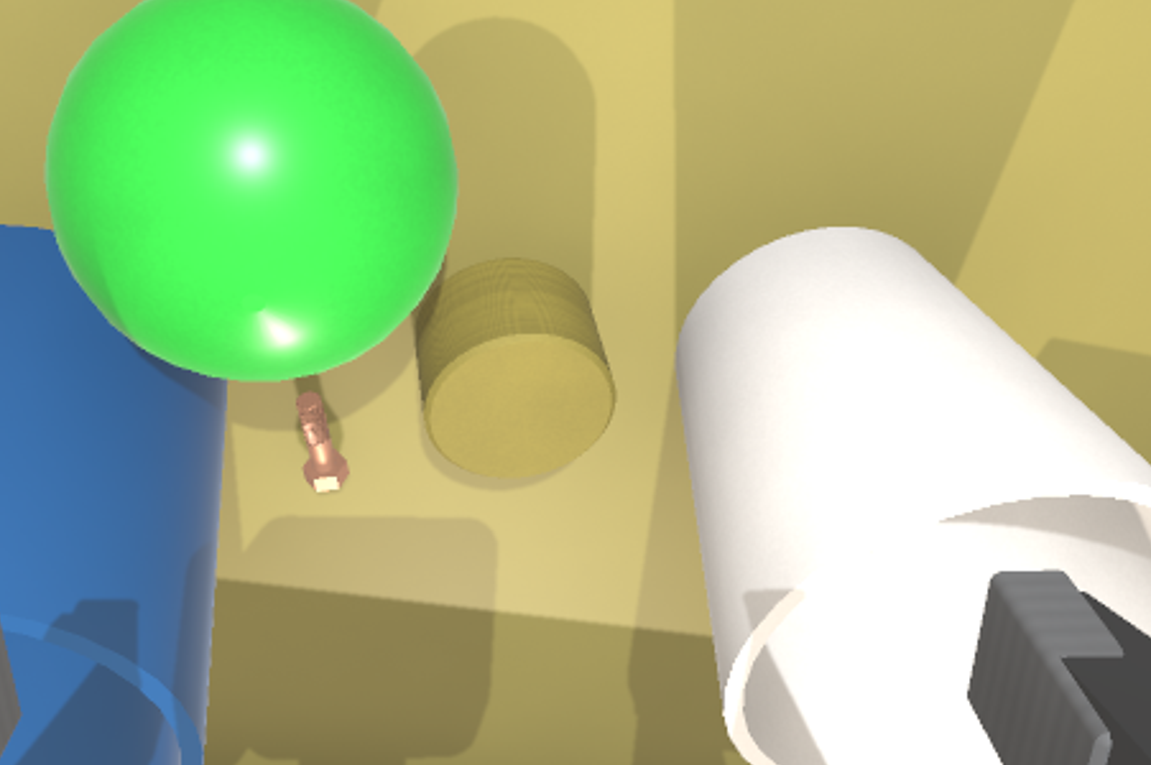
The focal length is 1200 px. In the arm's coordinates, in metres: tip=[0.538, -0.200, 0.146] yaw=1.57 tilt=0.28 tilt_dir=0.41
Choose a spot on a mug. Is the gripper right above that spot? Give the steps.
Mug: at (14, 493)
Where the gripper would land: (411, 98)
Offset right in the image ≈ -0.056 m
Offset up in the image ≈ -0.040 m
Image right, in the arm's axes = (cos(yaw), sin(yaw)) = (cos(1.57), sin(1.57)) = (0.001, 1.000)
Image up, in the arm's axes = (-sin(yaw), cos(yaw)) = (-1.000, 0.001)
Move = offset right × image right + offset up × image up = -0.056 × (0.001, 1.000) + (-0.040) × (-1.000, 0.001) = (0.040, -0.056) m
New position = tip + move = (0.538, -0.200) + (0.040, -0.056) = (0.578, -0.256) m
Length of the move = √(0.040² + (-0.056)²) = 0.069 m
Lined up (within 0.02 m)? 0.069 ≥ 0.02, so no
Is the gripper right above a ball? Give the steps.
Ball: at (251, 177)
Where the gripper would land: (411, 98)
Offset right in the image ≈ -0.020 m
Offset up in the image ≈ 0.000 m
Image right, in the arm's axes = (cos(yaw), sin(yaw)) = (cos(1.57), sin(1.57)) = (0.001, 1.000)
Image up, in the arm's axes = (-sin(yaw), cos(yaw)) = (-1.000, 0.001)
Move = offset right × image right + offset up × image up = -0.020 × (0.001, 1.000) + 0.000 × (-1.000, 0.001) = (0.000, -0.020) m
New position = tip + move = (0.538, -0.200) + (0.000, -0.020) = (0.538, -0.220) m
Length of the move = √(0.000² + (-0.020)²) = 0.02000 m
Lined up (within 0.02 m)? 0.02000 ≥ 0.02, so no
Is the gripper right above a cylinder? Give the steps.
Cylinder: at (511, 368)
Where the gripper would land: (411, 98)
Offset right in the image ≈ 0.015 m
Offset up in the image ≈ -0.058 m
Image right, in the arm's axes = (cos(yaw), sin(yaw)) = (cos(1.57), sin(1.57)) = (0.001, 1.000)
Image up, in the arm's axes = (-sin(yaw), cos(yaw)) = (-1.000, 0.001)
Move = offset right × image right + offset up × image up = 0.015 × (0.001, 1.000) + (-0.058) × (-1.000, 0.001) = (0.058, 0.015) m
New position = tip + move = (0.538, -0.200) + (0.058, 0.015) = (0.596, -0.185) m
Length of the move = √(0.058² + 0.015²) = 0.060 m
Lined up (within 0.02 m)? 0.060 ≥ 0.02, so no
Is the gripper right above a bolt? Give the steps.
Bolt: at (320, 447)
Where the gripper would land: (411, 98)
Offset right in the image ≈ -0.020 m
Offset up in the image ≈ -0.090 m
Image right, in the arm's axes = (cos(yaw), sin(yaw)) = (cos(1.57), sin(1.57)) = (0.001, 1.000)
Image up, in the arm's axes = (-sin(yaw), cos(yaw)) = (-1.000, 0.001)
Move = offset right × image right + offset up × image up = -0.020 × (0.001, 1.000) + (-0.090) × (-1.000, 0.001) = (0.090, -0.020) m
New position = tip + move = (0.538, -0.200) + (0.090, -0.020) = (0.628, -0.220) m
Length of the move = √(0.090² + (-0.020)²) = 0.092 m
Lined up (within 0.02 m)? 0.092 ≥ 0.02, so no
